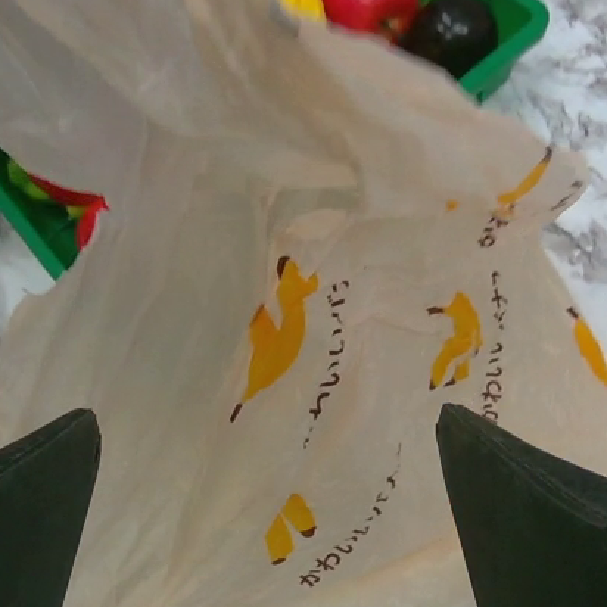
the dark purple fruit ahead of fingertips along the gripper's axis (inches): 13
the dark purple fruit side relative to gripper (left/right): right
